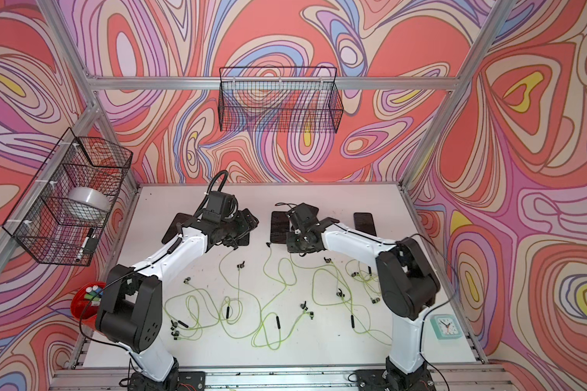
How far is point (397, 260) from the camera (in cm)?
52.3
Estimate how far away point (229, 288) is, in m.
0.93
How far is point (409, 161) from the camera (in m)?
1.19
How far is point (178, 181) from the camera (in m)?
1.25
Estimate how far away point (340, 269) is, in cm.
97.4
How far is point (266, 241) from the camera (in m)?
1.04
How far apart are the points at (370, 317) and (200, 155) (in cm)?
85.5
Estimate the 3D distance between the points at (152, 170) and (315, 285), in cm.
81.1
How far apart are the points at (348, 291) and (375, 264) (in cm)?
39.8
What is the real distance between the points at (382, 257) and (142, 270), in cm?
43.5
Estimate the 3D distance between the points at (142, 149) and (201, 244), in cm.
68.7
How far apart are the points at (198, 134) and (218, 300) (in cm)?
61.7
